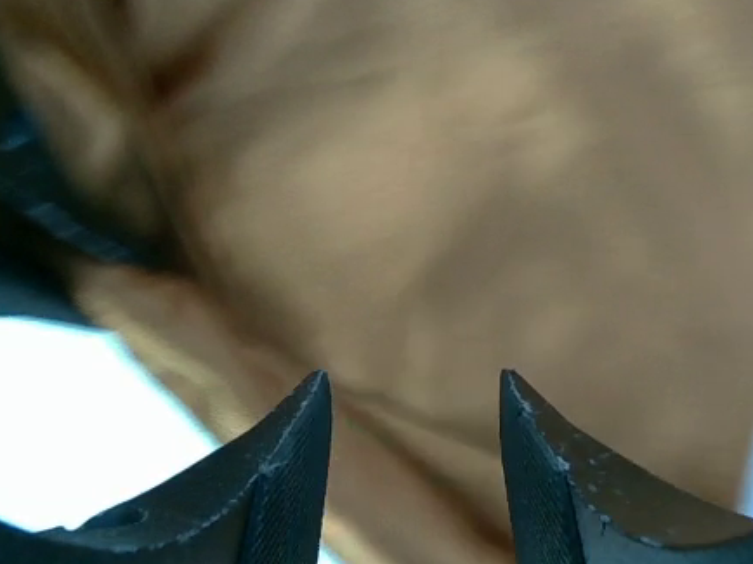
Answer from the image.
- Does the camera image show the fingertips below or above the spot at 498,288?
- Below.
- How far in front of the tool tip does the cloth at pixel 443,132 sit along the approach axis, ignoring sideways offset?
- Approximately 74 millimeters.
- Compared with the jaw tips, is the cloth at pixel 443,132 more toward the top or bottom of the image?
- Top.
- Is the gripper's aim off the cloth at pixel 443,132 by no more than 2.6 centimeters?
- Yes.
